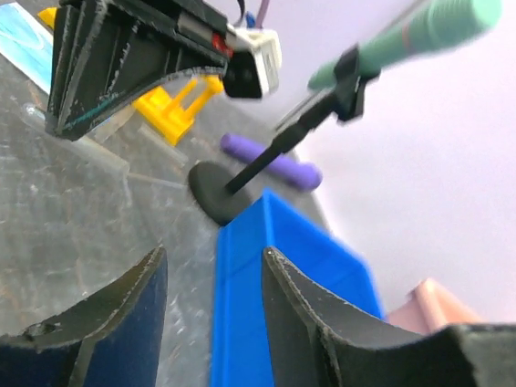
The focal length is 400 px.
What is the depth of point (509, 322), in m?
0.536
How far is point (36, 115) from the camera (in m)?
0.388
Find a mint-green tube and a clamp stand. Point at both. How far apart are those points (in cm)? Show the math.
Mint-green tube: pixel (462, 14), depth ≈ 30.7 cm
Clamp stand: pixel (223, 199), depth ≈ 51.1 cm
Offset in the image plane ≈ 23.3 cm
Depth offset = 51.1 - 30.7 = 20.4 cm
Distance = sqrt(offset in the image plane^2 + depth offset^2) = sqrt(23.3^2 + 20.4^2) = 31.0 cm
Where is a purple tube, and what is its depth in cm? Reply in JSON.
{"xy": [244, 149], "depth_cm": 63.4}
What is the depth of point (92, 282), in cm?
32.3
